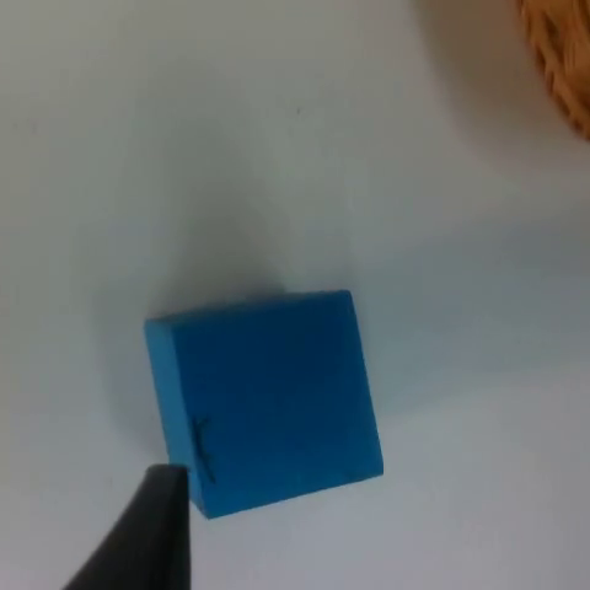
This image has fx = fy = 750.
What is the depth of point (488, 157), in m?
0.258
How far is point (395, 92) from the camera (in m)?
0.252
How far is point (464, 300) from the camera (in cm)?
25.5
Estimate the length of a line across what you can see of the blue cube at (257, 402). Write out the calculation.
Real size ≈ 6.0 cm
Edge pixels: (163, 421), (368, 382)
Size in pixels = √((368 − 163)² + (421 − 382)²) = 209 px
